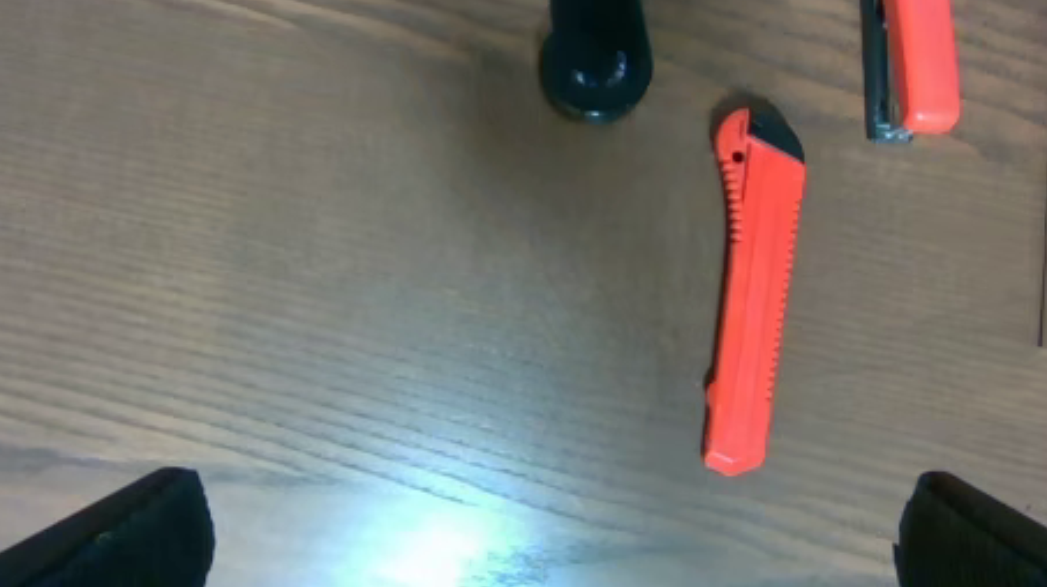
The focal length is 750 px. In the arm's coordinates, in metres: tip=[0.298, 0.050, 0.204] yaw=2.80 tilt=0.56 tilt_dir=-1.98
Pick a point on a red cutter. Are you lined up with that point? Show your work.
Red cutter: pixel (761, 155)
Where the gripper would land: (521, 383)
Error right in the image ≈ 0.096 m
Error up in the image ≈ 0.094 m
Image right, in the arm's axes = (cos(yaw), sin(yaw)) = (cos(2.80), sin(2.80)) = (-0.942, 0.335)
Image up, in the arm's axes = (-sin(yaw), cos(yaw)) = (-0.335, -0.942)
Move = error right × image right + error up × image up = 0.096 × (-0.942, 0.335) + 0.094 × (-0.335, -0.942) = (-0.122, -0.056) m
New position = tip + move = (0.298, 0.050) + (-0.122, -0.056) = (0.176, -0.006) m
Length of the move = √((-0.122)² + (-0.056)²) = 0.134 m
Lined up (within 0.02 m)? 0.134 ≥ 0.02, so no
